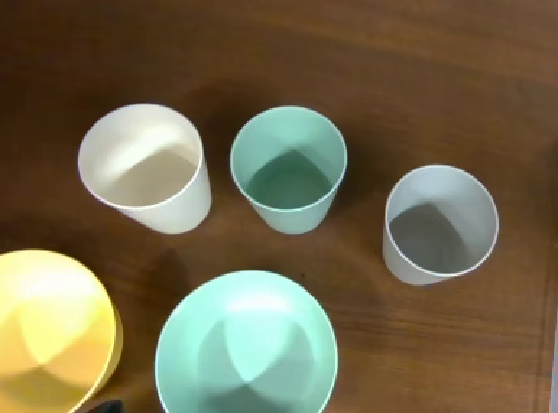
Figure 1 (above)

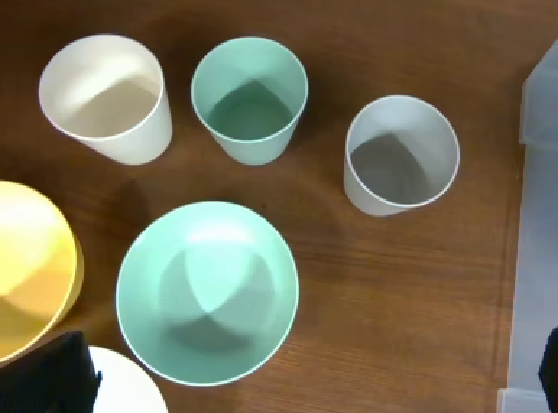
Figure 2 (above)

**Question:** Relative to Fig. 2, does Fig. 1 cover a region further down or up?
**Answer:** up

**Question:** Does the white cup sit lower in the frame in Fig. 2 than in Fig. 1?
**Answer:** no

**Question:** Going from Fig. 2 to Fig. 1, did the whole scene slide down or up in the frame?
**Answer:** down

